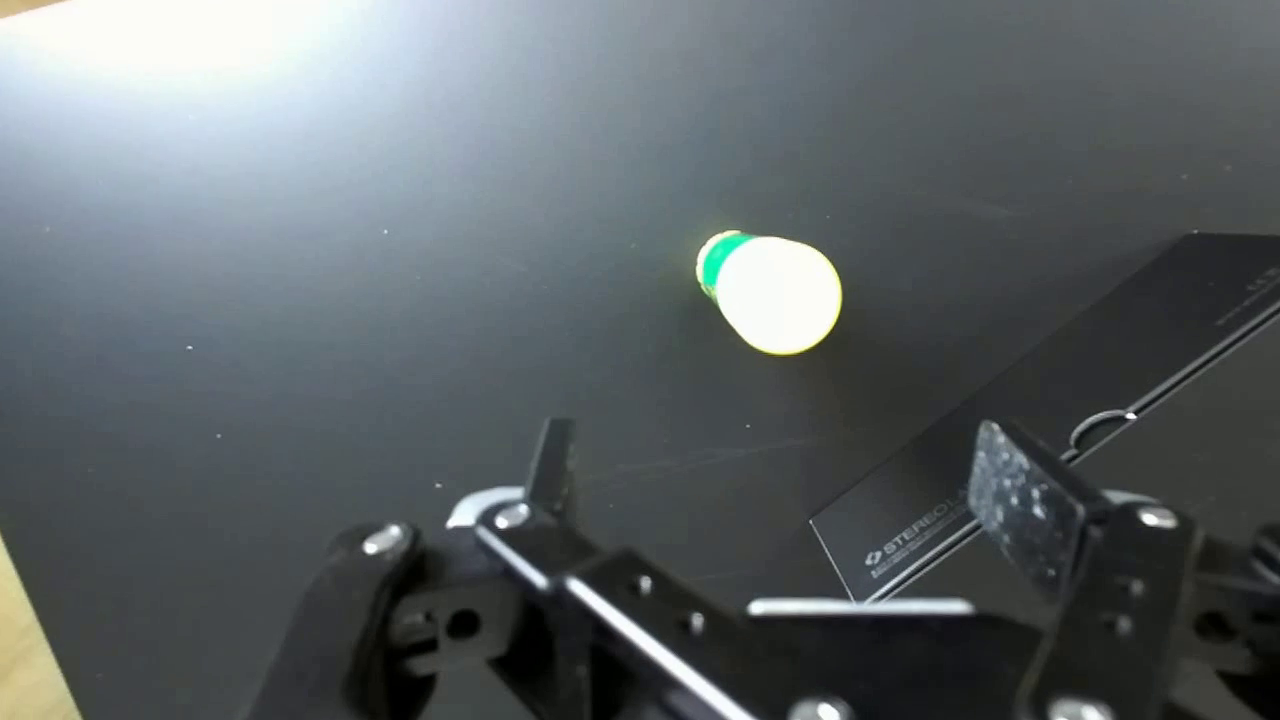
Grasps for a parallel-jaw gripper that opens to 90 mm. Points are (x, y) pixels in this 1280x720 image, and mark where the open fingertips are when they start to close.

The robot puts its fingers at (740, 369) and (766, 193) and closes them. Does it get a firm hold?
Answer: Yes

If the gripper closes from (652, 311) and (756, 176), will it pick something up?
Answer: No

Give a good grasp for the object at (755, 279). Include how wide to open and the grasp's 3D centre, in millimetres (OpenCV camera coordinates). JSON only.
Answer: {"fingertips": [[718, 354], [813, 214]], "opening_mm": 54, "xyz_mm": [39, -25, 239]}

